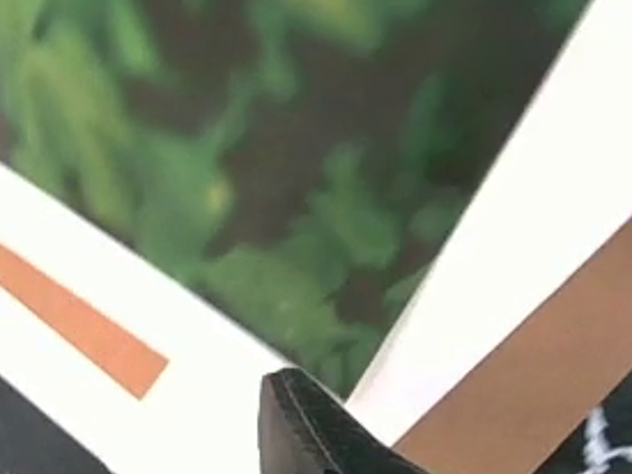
the surface at <529, 210> distance to camera	18.7 centimetres
Distance (the surface at <143, 100>, the surface at <134, 44>)	1.2 centimetres
lens-to-surface at <555, 396> distance	20.3 centimetres
range to the surface at <129, 169>	21.6 centimetres
camera range to the surface at <134, 44>	20.2 centimetres
